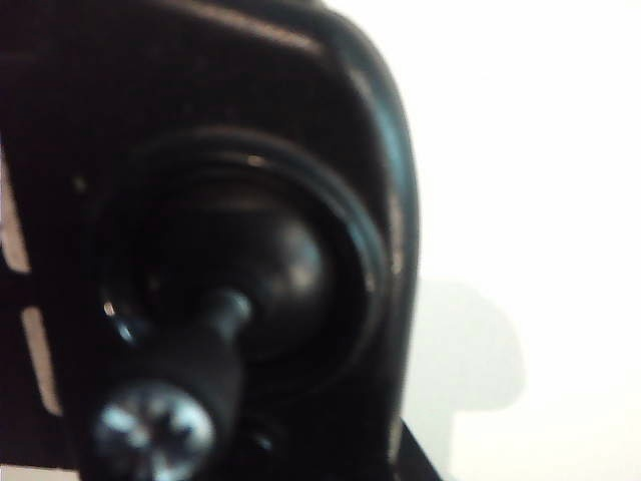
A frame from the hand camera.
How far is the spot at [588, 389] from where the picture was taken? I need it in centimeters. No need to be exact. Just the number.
10
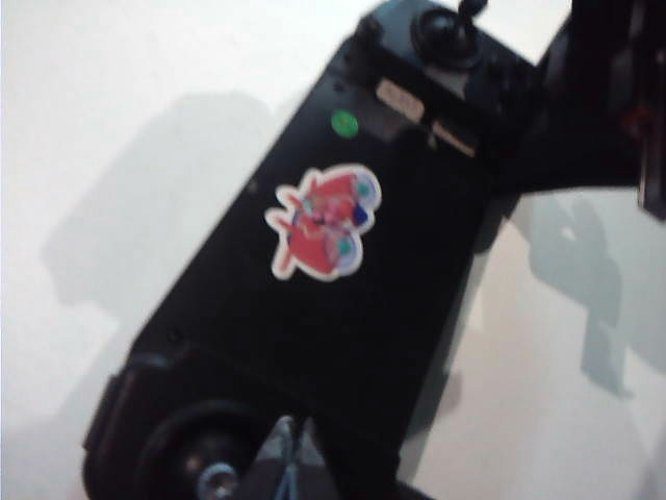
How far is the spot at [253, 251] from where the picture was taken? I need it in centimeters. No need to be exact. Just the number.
14
